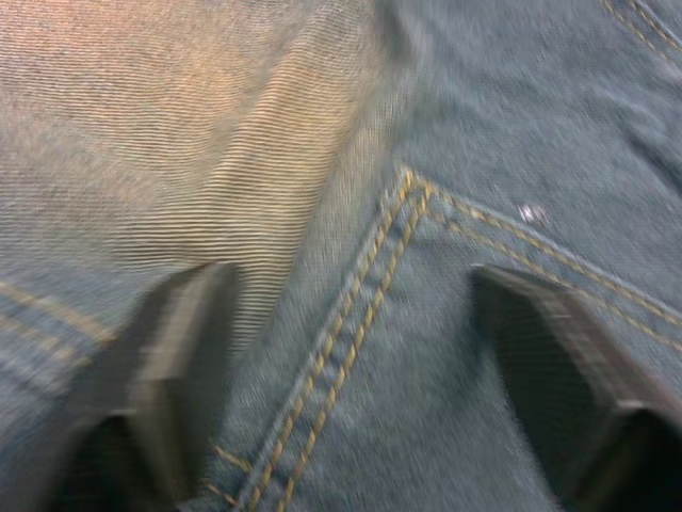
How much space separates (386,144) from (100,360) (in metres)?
0.082

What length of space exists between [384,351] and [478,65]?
9.1cm

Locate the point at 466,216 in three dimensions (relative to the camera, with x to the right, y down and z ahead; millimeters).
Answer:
(32, -10, 106)

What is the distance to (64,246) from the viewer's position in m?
0.097

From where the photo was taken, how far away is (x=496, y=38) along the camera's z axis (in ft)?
0.428

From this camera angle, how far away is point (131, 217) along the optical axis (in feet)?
0.326

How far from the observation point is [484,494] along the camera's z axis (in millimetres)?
86

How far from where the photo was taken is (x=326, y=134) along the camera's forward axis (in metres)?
0.114

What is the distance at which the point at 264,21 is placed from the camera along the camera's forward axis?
0.124 m

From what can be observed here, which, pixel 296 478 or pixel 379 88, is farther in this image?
pixel 379 88

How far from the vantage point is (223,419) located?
0.268 ft

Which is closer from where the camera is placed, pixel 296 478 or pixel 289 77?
pixel 296 478

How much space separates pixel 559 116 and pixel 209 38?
10.6 centimetres

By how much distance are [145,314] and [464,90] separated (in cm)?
10.4

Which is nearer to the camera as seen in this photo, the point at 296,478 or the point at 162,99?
the point at 296,478

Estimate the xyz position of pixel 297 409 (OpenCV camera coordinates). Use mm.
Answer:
(-9, 32, 87)

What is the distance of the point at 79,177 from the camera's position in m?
0.103

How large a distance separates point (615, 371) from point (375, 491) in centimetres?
5.1

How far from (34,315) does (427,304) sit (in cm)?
8.6

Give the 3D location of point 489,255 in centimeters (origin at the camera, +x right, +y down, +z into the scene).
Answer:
(3.7, 0.0, 10.6)

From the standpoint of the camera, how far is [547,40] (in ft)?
0.434
